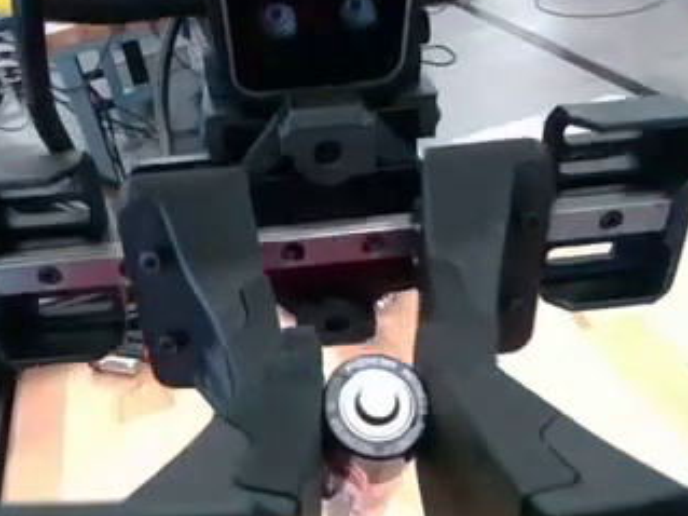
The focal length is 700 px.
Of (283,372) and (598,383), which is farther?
(598,383)

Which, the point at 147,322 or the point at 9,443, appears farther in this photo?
the point at 9,443

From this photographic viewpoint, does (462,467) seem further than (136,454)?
No

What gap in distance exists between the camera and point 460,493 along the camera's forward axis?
0.256 ft

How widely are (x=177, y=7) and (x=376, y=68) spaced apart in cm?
5.4

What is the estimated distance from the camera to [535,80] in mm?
3123

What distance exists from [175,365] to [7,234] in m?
0.054

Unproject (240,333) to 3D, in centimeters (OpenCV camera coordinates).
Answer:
(-2.0, 1.4, 13.2)

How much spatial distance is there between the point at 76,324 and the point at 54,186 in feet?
0.160

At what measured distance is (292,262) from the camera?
0.179 metres

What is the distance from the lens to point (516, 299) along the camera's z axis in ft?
0.572

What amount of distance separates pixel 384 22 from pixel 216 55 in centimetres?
4.2

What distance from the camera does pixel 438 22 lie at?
3.985 meters

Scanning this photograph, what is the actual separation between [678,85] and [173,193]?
3.147 m

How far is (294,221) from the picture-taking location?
7.06 inches

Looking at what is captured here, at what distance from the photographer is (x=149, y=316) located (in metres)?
0.162

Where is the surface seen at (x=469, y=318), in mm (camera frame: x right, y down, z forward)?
(23, 11, 132)

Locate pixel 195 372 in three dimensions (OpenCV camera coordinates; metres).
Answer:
(-0.036, 0.027, 0.167)

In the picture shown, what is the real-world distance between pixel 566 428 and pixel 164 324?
10.9 centimetres

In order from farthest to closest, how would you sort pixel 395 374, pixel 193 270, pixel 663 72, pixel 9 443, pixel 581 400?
pixel 663 72
pixel 9 443
pixel 581 400
pixel 193 270
pixel 395 374

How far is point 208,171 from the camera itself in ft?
0.495

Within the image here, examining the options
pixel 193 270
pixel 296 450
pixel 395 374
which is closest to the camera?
pixel 296 450

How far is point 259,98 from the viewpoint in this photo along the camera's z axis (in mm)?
175
